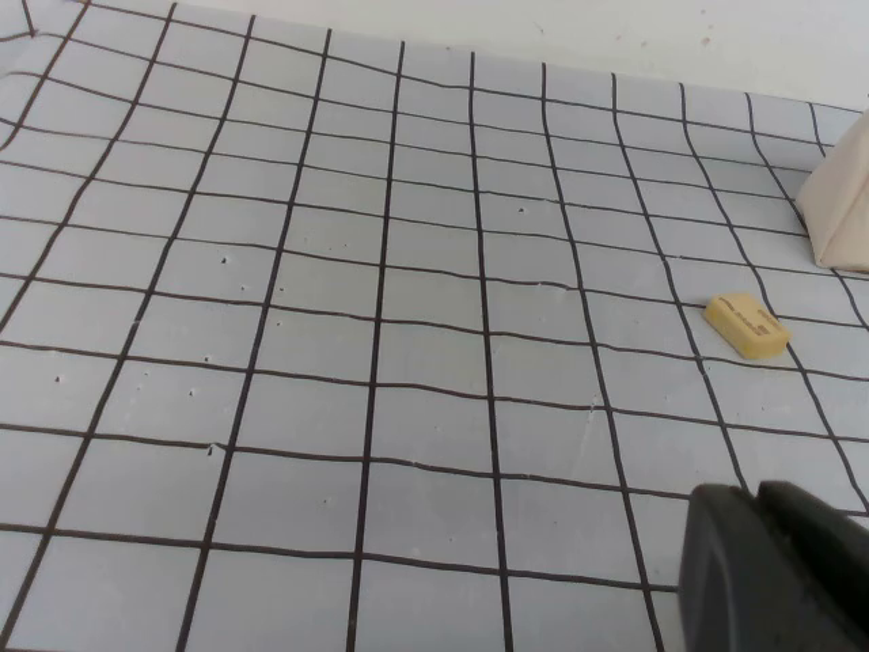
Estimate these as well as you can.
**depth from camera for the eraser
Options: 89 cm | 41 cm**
41 cm

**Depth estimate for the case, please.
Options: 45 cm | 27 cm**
45 cm

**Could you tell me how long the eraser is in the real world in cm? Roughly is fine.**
4 cm

